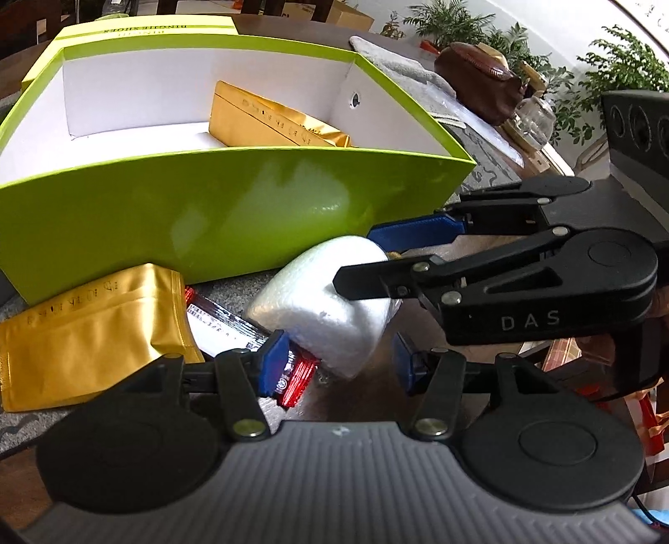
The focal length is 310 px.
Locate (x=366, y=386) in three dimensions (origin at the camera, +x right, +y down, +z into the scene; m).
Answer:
(0.016, 0.078, 0.184)

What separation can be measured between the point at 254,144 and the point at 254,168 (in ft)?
0.423

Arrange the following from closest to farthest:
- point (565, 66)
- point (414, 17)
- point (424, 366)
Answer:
point (424, 366) → point (565, 66) → point (414, 17)

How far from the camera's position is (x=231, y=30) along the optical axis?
0.333 meters

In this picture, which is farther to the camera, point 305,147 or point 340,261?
point 340,261

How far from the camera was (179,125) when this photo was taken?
0.243 meters

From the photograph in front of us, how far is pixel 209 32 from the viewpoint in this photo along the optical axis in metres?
0.311

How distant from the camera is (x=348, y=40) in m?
0.583

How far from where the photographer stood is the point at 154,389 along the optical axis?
0.075 m

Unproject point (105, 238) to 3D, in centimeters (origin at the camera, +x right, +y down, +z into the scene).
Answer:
(-10.3, -1.1, 10.8)

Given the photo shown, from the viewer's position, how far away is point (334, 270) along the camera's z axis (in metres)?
0.165

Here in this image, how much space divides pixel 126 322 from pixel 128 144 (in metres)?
0.181

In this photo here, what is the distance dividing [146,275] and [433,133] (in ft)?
0.704

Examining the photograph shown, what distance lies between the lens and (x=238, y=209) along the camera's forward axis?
0.138 metres

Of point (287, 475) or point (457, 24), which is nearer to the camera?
point (287, 475)

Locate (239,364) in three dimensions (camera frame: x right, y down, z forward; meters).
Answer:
(-0.031, 0.031, 0.089)

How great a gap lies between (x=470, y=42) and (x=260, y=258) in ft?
8.186

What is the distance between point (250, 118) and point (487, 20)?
8.581 feet

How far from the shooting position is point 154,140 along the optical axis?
0.223 meters

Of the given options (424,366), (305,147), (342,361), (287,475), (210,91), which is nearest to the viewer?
(287,475)

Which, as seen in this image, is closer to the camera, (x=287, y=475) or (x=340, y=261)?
(x=287, y=475)

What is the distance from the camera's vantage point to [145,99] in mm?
206

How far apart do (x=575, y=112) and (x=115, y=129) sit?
2217mm
